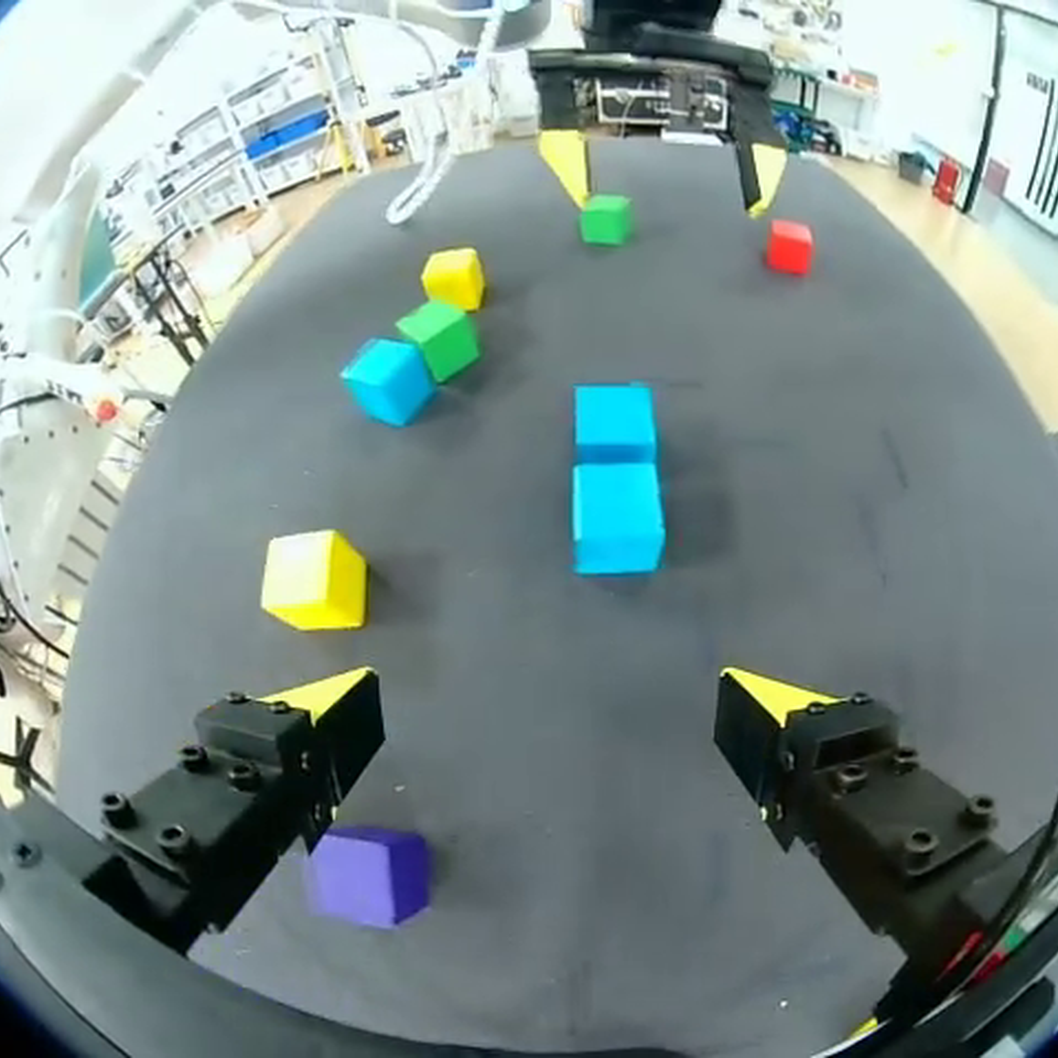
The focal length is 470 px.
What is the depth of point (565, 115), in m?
0.162
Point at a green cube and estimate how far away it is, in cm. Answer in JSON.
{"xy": [441, 329], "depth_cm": 21.7}
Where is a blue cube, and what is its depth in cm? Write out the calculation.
Location: (618, 508)
Opposite edges: (619, 466), (619, 574)
Span in pixels = 574 − 466 = 108 px
Real span ≈ 3.9 cm
Depth = focal length × real span ÷ span in pixels = 470 × 3.9 ÷ 108 = 17.0 cm
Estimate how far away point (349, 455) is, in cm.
21.8
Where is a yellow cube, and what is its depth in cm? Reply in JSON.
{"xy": [314, 578], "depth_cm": 15.0}
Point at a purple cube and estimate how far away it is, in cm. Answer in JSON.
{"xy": [366, 871], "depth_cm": 9.8}
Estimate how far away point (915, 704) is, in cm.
13.4
